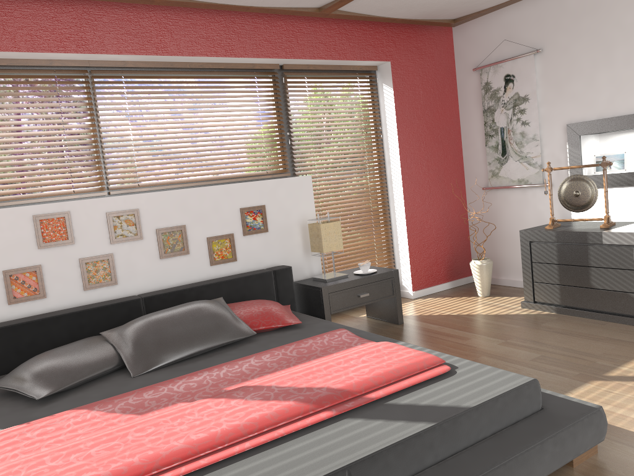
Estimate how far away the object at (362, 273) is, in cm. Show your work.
Endpoints: (353, 273), (377, 270)
Actual span ≈ 18.5 cm
Span in the image = √((377 − 353)² + (273 − 270)²) = 24 px
Focal length ≈ 550 px
Depth = focal length × actual span ÷ span in the image = 550 × 18.5 ÷ 24 = 424.0 cm
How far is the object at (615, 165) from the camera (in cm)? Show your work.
Endpoints: (595, 161), (625, 160)
Actual span ≈ 22.9 cm
Span in the image = √((625 − 595)² + (161 − 160)²) = 30 px
Depth = focal length × actual span ÷ span in the image = 550 × 22.9 ÷ 30 = 419.8 cm
